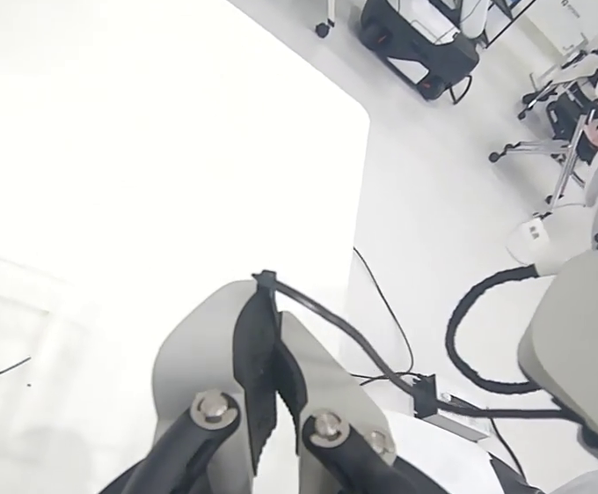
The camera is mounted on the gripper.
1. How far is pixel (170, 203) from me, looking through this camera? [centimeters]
37.2 centimeters
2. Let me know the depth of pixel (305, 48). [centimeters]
222.9 centimeters
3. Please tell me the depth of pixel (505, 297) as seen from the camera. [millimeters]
2125 millimeters
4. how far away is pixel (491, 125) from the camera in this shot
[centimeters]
311.4 centimeters
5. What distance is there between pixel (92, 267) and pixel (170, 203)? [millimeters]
98 millimeters
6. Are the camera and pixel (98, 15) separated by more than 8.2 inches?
Yep
